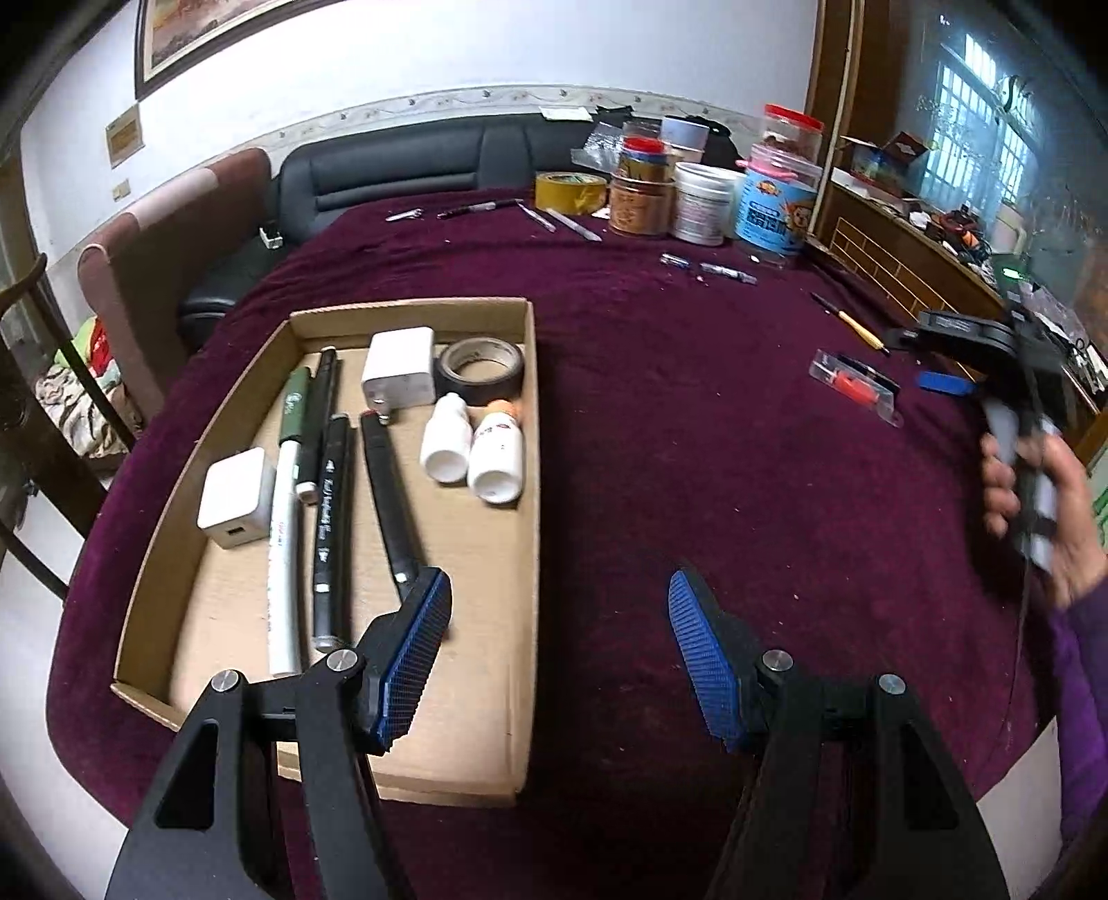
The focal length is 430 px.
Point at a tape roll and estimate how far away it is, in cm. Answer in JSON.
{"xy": [502, 385], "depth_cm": 26.3}
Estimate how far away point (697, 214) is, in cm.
46.3
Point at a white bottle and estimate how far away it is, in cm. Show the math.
Location: (494, 479)
Edge pixels: (470, 451), (522, 453)
Size in the image = √((522 − 470)² + (453 − 451)²) = 52 px
True size ≈ 2.7 cm
Depth = focal length × true size / size in the image = 430 × 2.7 / 52 = 22.3 cm
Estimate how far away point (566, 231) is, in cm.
49.4
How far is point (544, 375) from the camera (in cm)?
29.6
